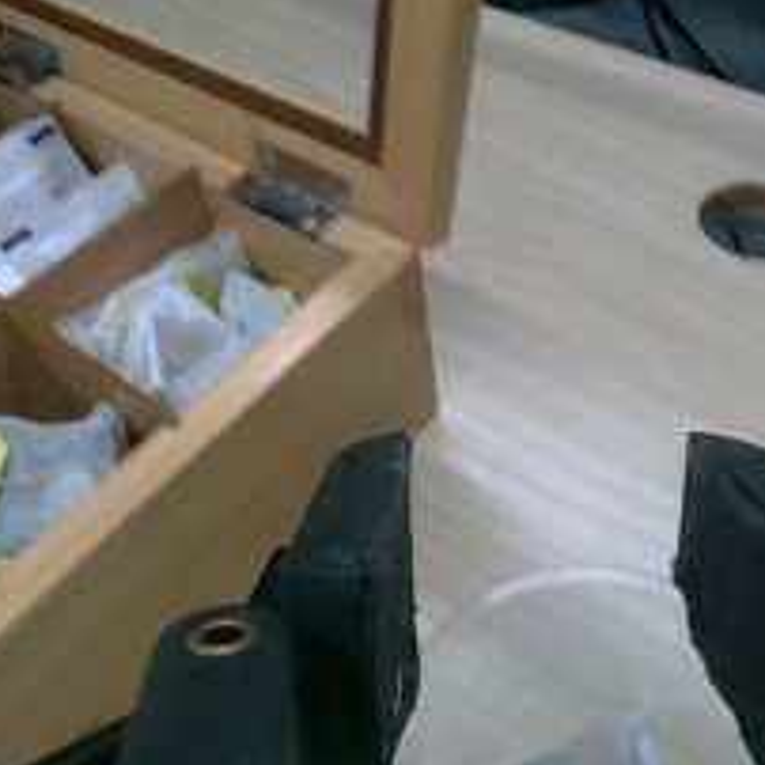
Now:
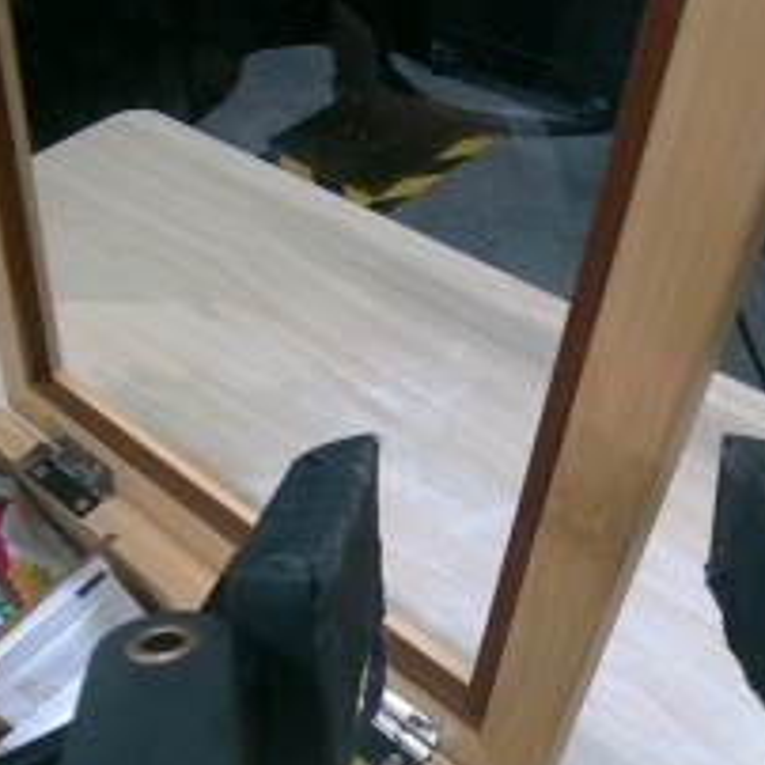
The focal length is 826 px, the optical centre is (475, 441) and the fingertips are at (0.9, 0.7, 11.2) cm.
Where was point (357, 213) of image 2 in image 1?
out of view
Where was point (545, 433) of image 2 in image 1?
out of view
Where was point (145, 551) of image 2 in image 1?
[90, 105]
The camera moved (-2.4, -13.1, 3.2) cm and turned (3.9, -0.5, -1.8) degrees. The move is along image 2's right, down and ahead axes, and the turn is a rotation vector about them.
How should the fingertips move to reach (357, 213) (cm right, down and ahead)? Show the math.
In image 1: out of view, so can't triangulate
Depth ≈ 16.6 cm
Right of the camera = (x - centre x) × depth / focal length = (357 - 475) × 16.6 / 826 = -2.4 cm
Down from the camera = (y - centre y) × depth / focal length = (213 - 441) × 16.6 / 826 = -4.6 cm
From the fingertips = (right, down, depth) - fingertips = (-2.4, -4.6, 16.6) - (0.9, 0.7, 11.2) = (-3.3, -5.3, 5.4) cm
If I closed now, would that point be between the fingertips? no
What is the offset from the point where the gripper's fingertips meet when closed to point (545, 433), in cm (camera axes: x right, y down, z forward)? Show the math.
In image 1: out of view, so can't triangulate
Depth ≈ 14.9 cm
Right of the camera = (x - centre x) × depth / focal length = (545 - 475) × 14.9 / 826 = 1.3 cm
Down from the camera = (y - centre y) × depth / focal length = (433 - 441) × 14.9 / 826 = -0.1 cm
From the fingertips = (right, down, depth) - fingertips = (1.3, -0.1, 14.9) - (0.9, 0.7, 11.2) = (0.4, -0.8, 3.7) cm
If I closed now, would that point be between the fingertips? no
